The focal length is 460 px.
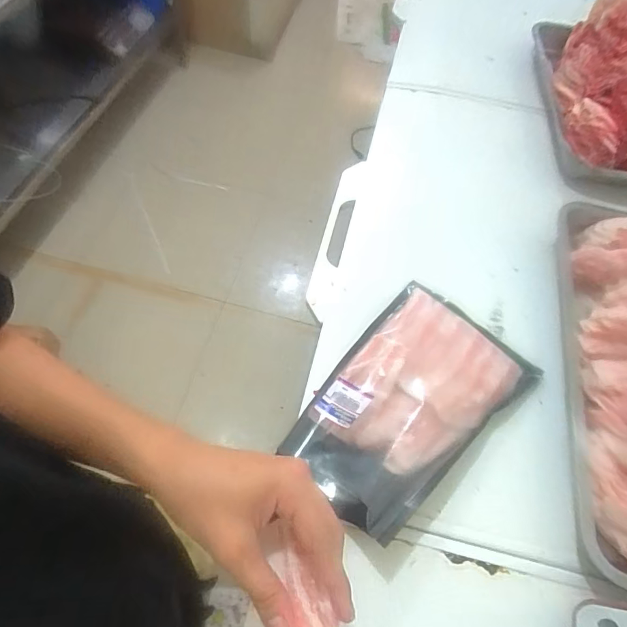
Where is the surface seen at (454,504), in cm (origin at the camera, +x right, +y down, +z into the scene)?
(15.0, 20.4, 48.6)

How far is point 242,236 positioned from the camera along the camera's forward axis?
209.4cm

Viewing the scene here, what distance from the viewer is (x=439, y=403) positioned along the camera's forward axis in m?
0.51

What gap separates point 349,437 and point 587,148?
58.5 cm

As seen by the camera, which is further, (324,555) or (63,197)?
(63,197)

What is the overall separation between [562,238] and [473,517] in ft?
1.35

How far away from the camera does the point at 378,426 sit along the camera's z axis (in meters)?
0.51

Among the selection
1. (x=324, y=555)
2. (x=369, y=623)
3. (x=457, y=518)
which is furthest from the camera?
(x=457, y=518)

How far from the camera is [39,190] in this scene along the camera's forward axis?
1653 millimetres

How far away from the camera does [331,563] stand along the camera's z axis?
0.29m

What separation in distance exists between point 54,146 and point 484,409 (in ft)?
6.88

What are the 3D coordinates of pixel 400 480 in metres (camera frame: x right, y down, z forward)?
(0.092, 0.177, 0.483)

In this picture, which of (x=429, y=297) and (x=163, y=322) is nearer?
(x=429, y=297)

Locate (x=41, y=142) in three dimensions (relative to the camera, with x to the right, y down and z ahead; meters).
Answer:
(-1.180, -0.742, 1.978)

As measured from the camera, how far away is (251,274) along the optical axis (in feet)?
6.33

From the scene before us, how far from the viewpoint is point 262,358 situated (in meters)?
1.74

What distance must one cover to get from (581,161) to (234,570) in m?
0.75

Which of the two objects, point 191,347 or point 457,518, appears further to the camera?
point 191,347

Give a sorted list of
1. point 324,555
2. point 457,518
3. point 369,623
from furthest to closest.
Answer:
1. point 457,518
2. point 369,623
3. point 324,555

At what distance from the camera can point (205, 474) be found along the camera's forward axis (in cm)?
30.3

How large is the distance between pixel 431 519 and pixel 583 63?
778 mm

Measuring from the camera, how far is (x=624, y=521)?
44.7 cm

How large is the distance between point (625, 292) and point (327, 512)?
0.51m
